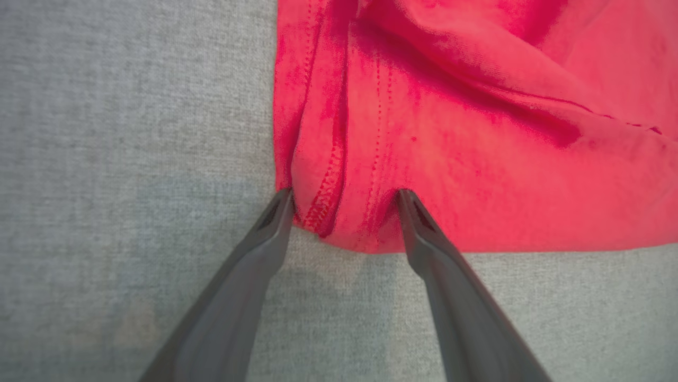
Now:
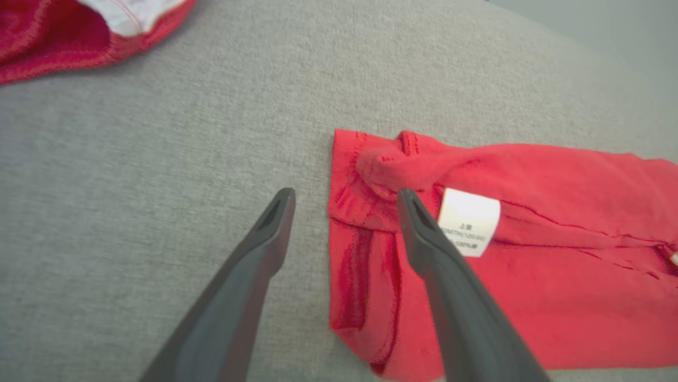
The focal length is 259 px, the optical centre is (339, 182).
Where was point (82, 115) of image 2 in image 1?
out of view
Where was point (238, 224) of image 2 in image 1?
[148, 308]
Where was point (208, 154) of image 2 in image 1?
[73, 204]
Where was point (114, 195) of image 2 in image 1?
out of view
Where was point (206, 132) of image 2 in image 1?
[61, 165]
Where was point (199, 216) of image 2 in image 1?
[86, 306]
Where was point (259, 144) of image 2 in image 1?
[158, 172]
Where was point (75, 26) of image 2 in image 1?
out of view
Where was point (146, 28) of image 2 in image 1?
out of view
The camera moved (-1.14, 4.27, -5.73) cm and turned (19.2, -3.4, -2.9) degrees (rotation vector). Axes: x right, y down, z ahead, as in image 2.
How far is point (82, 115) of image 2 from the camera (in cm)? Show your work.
In image 1: out of view, so can't triangulate
Estimated depth ≈ 12.5 cm
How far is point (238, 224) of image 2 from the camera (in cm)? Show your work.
In image 1: (148, 308)
Lens distortion: small
With the camera's turn undone = (148, 308) rotated by (-19.2, 3.4, 2.9) degrees = (117, 418)
Shift in y = 418 − 224 = 194 px
Pixels from centre = 418 − 182 = 236 px
Depth = (focal length × move down − pixels from centre × move ahead) / shift = (259 × 4.27 − 236 × (-5.73)) / 194 = (1105.93 − (-1352.28)) / 194 = 2458.21 / 194 = 12.7 cm
